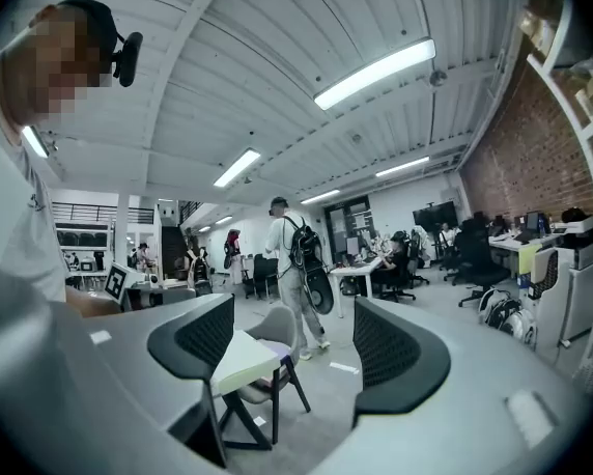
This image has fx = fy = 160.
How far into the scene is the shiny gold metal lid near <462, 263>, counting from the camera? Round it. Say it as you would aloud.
Shiny gold metal lid not visible.

Where along the depth axis is the point at <249, 130>, counting from the camera? Round it. Say it as you would aloud.
One hundred eighty-seven centimetres.

Estimate depth: the point at <390, 272>. Round it. Say it as you would aloud.
Two hundred forty-one centimetres.

